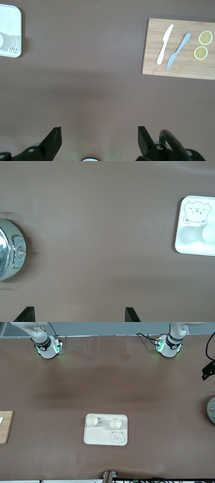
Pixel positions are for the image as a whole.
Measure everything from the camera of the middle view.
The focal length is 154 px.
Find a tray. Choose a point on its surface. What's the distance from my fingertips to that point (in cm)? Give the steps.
Where the fingertips would meet: at (79, 315), depth ≈ 16.4 cm
Tray: at (193, 242), depth ≈ 60.3 cm
Ahead = object depth − fingertip depth = 60.3 − 16.4 = 43.9 cm
Right of the fingertips ≈ 42.2 cm
Down from the fingertips ≈ -12.3 cm
Straight-line distance = √(ahead² + right² + down²) = √(43.9² + 42.2² + (-12.3)²) = 62.1 cm
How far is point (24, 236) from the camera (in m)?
0.627
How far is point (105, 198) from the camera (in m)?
0.598
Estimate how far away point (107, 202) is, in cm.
60.0
